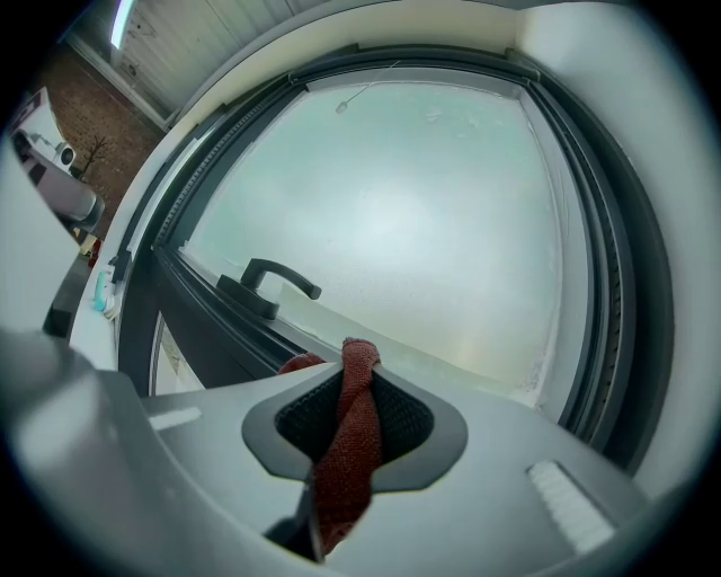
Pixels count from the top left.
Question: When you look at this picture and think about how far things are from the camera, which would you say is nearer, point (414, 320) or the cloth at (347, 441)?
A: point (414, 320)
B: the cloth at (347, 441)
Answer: B: the cloth at (347, 441)

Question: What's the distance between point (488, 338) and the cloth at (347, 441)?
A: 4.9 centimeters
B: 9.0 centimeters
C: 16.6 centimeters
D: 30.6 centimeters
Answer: C: 16.6 centimeters

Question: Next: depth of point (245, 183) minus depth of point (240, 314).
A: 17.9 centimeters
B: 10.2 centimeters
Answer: A: 17.9 centimeters

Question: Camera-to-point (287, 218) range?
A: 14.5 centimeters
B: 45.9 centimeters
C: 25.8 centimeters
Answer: C: 25.8 centimeters

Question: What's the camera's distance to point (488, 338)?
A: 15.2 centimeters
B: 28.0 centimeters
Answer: A: 15.2 centimeters

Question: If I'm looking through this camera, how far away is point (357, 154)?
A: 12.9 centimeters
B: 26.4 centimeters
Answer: B: 26.4 centimeters

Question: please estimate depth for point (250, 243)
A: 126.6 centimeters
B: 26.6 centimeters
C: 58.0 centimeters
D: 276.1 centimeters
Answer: B: 26.6 centimeters

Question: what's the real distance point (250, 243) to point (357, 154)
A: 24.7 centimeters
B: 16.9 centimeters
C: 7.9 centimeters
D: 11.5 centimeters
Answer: A: 24.7 centimeters

